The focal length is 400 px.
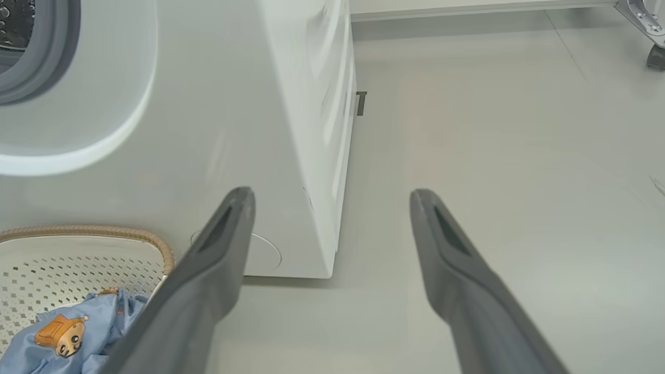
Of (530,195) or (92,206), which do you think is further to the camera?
(530,195)

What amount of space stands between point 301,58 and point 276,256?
0.744 feet

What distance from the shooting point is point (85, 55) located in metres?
0.317

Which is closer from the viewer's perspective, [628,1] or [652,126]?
[652,126]

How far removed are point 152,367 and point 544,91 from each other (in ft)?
2.743

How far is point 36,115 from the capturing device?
0.363 metres

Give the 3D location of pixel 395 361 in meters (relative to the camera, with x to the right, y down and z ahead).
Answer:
(0.069, 0.194, 0.443)

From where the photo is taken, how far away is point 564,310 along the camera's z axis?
462mm

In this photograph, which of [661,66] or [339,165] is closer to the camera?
[339,165]

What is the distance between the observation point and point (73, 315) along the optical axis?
417mm

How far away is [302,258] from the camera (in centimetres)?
45.9

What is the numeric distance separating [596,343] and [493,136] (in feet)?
1.176

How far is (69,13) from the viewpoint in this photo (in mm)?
292

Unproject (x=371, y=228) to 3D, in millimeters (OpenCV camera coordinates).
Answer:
(56, 59, 577)

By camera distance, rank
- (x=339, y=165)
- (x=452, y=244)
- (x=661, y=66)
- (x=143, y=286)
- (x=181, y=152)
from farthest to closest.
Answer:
(x=661, y=66), (x=339, y=165), (x=143, y=286), (x=181, y=152), (x=452, y=244)

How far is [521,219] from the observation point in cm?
55.8

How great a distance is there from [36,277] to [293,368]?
34.8 centimetres

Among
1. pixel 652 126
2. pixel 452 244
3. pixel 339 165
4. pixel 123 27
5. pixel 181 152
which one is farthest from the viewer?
pixel 652 126

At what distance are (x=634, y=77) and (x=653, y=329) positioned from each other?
52.5cm

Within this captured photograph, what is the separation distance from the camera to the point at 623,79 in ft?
2.467

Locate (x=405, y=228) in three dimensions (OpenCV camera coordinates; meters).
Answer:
(0.102, 0.057, 0.568)

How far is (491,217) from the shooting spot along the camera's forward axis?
56.6cm

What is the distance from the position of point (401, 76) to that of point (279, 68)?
0.604m
